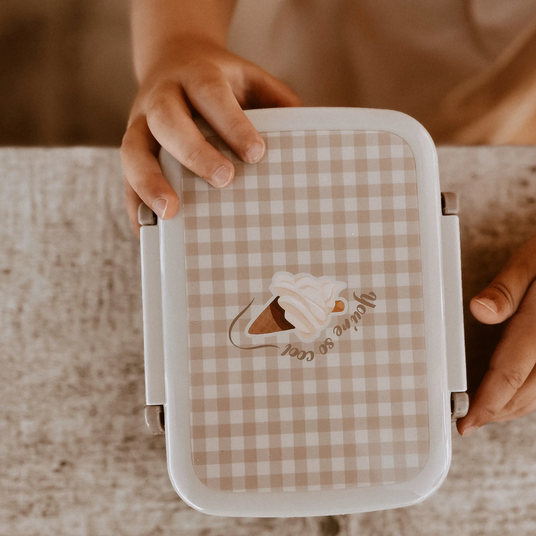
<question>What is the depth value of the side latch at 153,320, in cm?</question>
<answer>35.8 cm or so.</answer>
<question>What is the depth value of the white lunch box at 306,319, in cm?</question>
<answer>35.0 cm or so.</answer>
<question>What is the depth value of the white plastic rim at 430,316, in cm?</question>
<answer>35.7 cm or so.</answer>
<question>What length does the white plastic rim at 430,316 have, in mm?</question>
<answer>It measures roughly 178 mm.</answer>
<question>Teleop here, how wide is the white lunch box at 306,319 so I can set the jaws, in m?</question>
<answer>0.137 m or so.</answer>
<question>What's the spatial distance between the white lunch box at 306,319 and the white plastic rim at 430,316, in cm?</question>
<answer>About 5.4 cm, straight-line.</answer>
